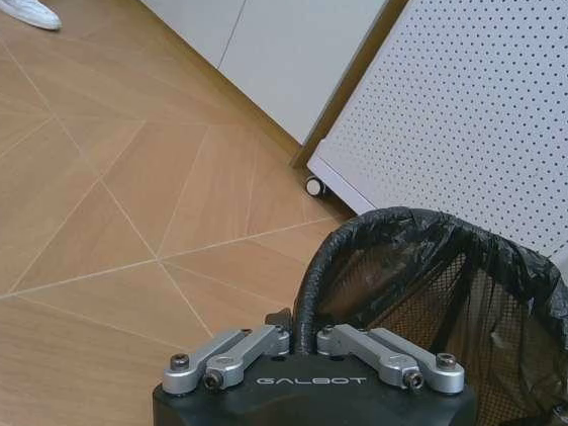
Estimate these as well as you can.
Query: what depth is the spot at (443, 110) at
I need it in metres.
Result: 0.80
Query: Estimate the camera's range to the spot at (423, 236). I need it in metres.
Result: 0.25
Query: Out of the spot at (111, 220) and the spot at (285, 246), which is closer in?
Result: spot at (111, 220)
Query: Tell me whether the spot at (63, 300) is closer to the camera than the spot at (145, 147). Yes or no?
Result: yes
